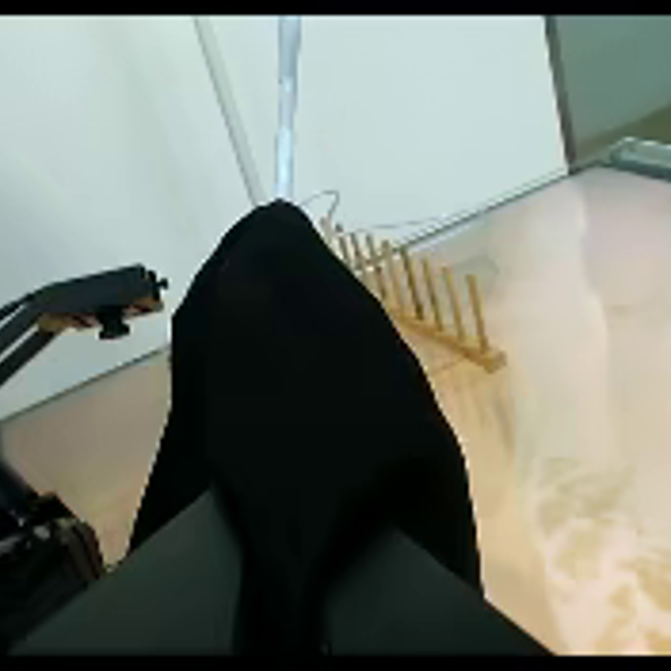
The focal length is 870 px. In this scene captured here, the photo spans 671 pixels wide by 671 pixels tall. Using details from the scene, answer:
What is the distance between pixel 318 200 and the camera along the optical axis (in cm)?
127.4

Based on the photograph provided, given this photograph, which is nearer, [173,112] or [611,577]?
[611,577]

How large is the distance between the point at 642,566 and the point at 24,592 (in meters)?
0.404

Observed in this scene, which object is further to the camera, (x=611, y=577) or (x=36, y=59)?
(x=36, y=59)

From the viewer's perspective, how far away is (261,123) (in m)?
1.210

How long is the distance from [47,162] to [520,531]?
0.784 meters

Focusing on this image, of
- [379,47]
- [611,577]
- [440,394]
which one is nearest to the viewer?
[611,577]

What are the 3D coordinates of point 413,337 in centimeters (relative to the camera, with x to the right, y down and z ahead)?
(8.9, 0.2, 101.0)

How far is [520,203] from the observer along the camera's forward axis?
132.2cm

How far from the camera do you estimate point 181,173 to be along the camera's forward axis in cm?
119.2

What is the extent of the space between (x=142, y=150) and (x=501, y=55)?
53.7 cm

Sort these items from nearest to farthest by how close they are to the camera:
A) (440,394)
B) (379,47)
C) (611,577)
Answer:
(611,577) < (440,394) < (379,47)

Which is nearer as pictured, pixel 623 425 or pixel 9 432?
pixel 623 425

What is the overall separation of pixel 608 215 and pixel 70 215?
713 millimetres

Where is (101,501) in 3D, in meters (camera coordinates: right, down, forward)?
(-0.237, 0.168, 0.863)

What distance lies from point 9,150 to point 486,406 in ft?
2.257

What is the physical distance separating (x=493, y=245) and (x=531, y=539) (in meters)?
0.611

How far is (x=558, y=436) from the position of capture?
76.3 cm

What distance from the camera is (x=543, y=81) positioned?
4.404ft

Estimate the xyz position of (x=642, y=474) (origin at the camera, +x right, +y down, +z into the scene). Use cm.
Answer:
(23.6, 10.8, 68.9)

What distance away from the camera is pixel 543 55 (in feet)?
4.359

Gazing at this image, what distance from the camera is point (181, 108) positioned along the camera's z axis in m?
1.165

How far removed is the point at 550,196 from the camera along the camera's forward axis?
1.313m
